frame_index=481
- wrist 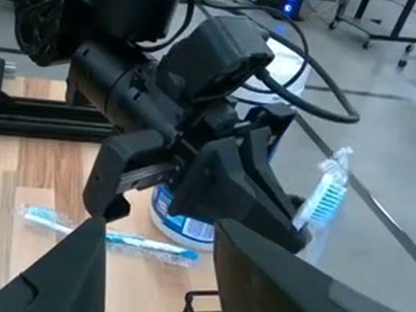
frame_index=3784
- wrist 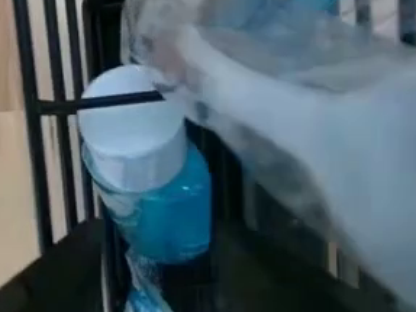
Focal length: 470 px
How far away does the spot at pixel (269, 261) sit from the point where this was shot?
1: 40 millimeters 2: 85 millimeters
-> 2: 85 millimeters
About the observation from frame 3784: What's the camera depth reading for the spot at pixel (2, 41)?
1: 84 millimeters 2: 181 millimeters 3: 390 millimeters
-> 2: 181 millimeters
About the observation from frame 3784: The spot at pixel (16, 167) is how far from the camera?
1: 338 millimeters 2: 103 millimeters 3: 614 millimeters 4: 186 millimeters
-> 4: 186 millimeters
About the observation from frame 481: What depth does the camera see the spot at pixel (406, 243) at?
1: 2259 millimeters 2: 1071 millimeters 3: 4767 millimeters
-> 1: 2259 millimeters
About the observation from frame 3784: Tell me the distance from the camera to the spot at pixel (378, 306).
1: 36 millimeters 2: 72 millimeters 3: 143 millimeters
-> 2: 72 millimeters
